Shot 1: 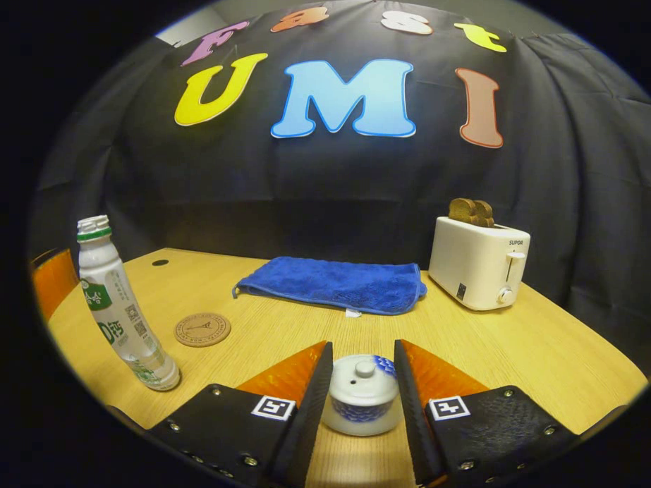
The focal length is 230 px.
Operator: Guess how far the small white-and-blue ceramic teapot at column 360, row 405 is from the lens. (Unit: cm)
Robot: 10.5 centimeters
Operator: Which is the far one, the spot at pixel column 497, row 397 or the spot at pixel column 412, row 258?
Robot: The spot at pixel column 412, row 258
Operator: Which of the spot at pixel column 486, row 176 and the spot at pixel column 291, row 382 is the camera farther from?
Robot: The spot at pixel column 486, row 176
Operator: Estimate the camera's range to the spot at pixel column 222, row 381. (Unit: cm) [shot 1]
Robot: 18.7 centimeters
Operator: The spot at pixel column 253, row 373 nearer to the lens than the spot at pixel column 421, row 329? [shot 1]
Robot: Yes
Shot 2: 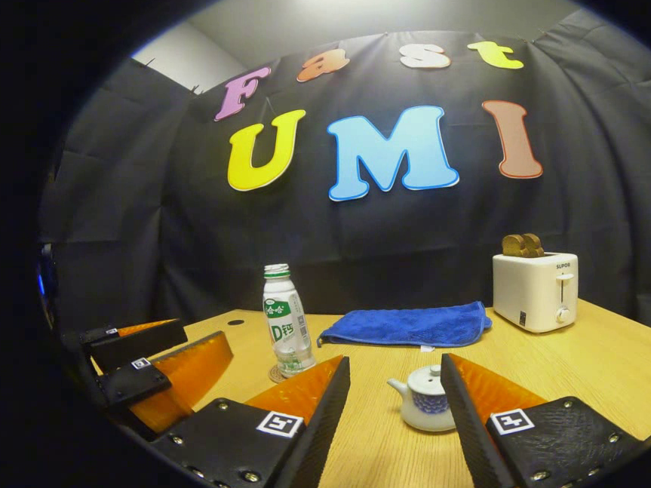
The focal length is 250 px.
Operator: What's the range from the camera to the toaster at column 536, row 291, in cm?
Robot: 30.9 centimeters
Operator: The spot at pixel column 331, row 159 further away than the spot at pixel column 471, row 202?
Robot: Yes
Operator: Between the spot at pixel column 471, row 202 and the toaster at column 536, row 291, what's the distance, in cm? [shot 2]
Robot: 37.5 centimeters
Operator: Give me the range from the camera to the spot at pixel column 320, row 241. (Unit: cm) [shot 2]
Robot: 73.6 centimeters
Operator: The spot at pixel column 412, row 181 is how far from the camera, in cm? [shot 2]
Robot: 64.8 centimeters
